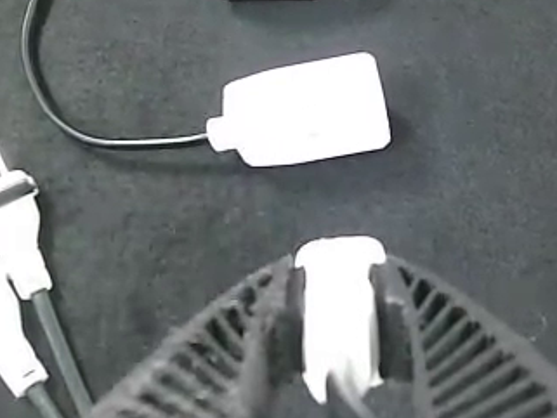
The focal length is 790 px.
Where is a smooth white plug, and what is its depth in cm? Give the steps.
Pixel: (311, 111)
Edge pixels: (206, 130), (384, 98)
Span in pixels = √((384 - 206)² + (130 - 98)²) = 181 px
Real span ≈ 5.6 cm
Distance = focal length × real span / span in pixels = 790 × 5.6 / 181 = 24.4 cm
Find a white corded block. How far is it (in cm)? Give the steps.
Pixel: (340, 320)
Edge pixels: (305, 322), (376, 316)
Span in pixels = √((376 - 305)² + (322 - 316)²) = 71 px
Real span ≈ 1.1 cm
Distance = focal length × real span / span in pixels = 790 × 1.1 / 71 = 12.2 cm
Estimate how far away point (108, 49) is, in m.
0.274
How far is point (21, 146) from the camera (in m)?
0.260
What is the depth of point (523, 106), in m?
0.257
